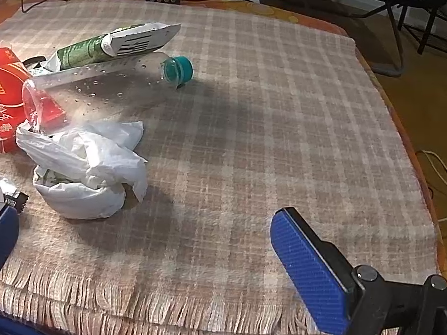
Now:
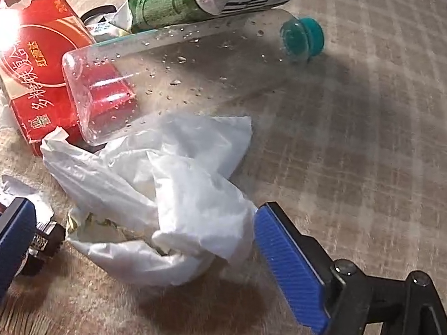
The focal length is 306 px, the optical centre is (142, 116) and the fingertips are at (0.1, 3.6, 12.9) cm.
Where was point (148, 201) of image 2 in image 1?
[81, 159]
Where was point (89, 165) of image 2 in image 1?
[46, 140]
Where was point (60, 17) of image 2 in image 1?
[10, 62]
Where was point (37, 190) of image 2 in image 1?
[2, 177]
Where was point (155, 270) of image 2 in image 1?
[90, 197]
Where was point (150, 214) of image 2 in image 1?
[83, 165]
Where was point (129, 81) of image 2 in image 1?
[61, 104]
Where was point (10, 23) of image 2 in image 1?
out of view
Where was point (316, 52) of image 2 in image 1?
[186, 79]
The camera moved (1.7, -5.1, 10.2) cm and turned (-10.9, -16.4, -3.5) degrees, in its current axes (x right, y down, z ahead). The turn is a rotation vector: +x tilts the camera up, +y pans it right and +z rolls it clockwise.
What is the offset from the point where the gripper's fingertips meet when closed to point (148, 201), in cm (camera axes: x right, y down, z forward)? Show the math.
Match in image 1: (81, 159)
Lens distortion: small
Without the rotation = (81, 159) rotated by (10.9, 16.4, 3.5) degrees = (169, 99)
Disparity in y = 99 - 201 = -102 px
Pixels from centre = 99 - 116 = -17 px
Depth = (focal length × move down - pixels from centre × move ahead) / disparity = (306 × (-5.1) - (-17) × 10.2) / (-102) = (-1560.6 - (-173.4)) / (-102) = -1387.2 / (-102) = 13.6 cm
Right of the camera = (x - centre x) × depth / focal length = (148 - 142) × 13.6 / 306 = 0.3 cm
Down from the camera = (y - centre y) × depth / focal length = (201 - 116) × 13.6 / 306 = 3.8 cm
Offset = (right, down, depth) - fingertips = (0.3, 3.8, 13.6) - (0.1, 3.6, 12.9) = (0.2, 0.2, 0.7) cm
Between the fingers? maybe
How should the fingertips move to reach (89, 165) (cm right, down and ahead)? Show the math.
Match in image 1: (46, 140)
Lens distortion: small
Without the rotation = (46, 140) rotated by (10.9, 16.4, 3.5) degrees = (137, 78)
Disparity in y = 78 - 165 = -87 px
Pixels from centre = 78 - 116 = -38 px
Depth = (focal length × move down - pixels from centre × move ahead) / disparity = (306 × (-5.1) - (-38) × 10.2) / (-87) = (-1560.6 - (-387.6)) / (-87) = -1173 / (-87) = 13.5 cm
Right of the camera = (x - centre x) × depth / focal length = (89 - 142) × 13.5 / 306 = -2.3 cm
Down from the camera = (y - centre y) × depth / focal length = (165 - 116) × 13.5 / 306 = 2.2 cm
Offset = (right, down, depth) - fingertips = (-2.3, 2.2, 13.5) - (0.1, 3.6, 12.9) = (-2.4, -1.4, 0.6) cm
Between the fingers? maybe
